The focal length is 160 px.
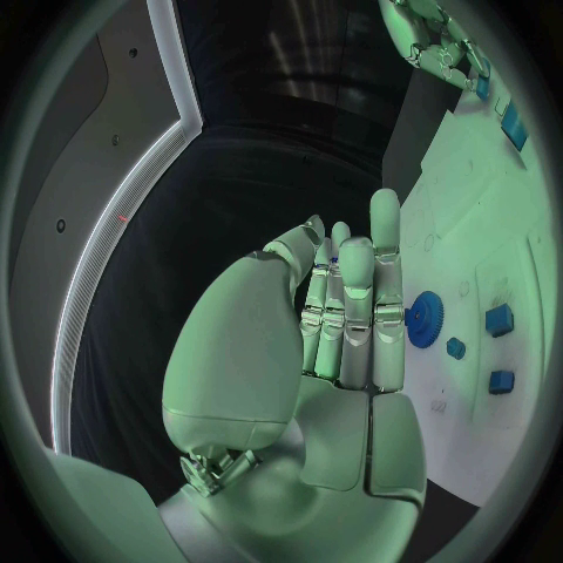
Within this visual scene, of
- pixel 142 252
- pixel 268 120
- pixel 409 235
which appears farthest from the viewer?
pixel 268 120

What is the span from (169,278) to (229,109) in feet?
3.969

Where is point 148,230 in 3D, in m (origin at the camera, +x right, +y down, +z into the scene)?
(-0.865, -0.274, 0.792)

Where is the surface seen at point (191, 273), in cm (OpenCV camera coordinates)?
(-43.1, -3.8, 68.4)

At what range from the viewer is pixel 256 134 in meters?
1.017

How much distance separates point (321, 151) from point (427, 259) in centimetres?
99.1

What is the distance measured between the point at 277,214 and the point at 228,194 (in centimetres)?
32.0

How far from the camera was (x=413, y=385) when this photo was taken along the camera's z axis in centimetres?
15.6

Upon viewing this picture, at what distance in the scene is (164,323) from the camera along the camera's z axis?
61.2 centimetres

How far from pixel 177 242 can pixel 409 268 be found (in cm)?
96.1

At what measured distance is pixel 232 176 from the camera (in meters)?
0.873

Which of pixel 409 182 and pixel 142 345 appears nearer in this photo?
pixel 409 182

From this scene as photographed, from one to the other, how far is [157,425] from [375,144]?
176.7cm

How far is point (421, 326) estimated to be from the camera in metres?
0.153

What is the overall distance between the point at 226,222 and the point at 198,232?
16.0 cm

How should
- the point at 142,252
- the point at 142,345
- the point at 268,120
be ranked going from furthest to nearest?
the point at 268,120, the point at 142,252, the point at 142,345

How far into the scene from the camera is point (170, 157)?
996mm

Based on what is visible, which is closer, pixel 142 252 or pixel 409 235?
pixel 409 235

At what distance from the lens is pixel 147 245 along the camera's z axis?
29.66 inches

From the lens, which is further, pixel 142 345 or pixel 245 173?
pixel 245 173

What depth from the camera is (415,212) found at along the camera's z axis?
0.244 m

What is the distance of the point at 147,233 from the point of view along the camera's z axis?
784 millimetres

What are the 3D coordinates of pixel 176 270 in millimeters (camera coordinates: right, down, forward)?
(-531, -54, 695)
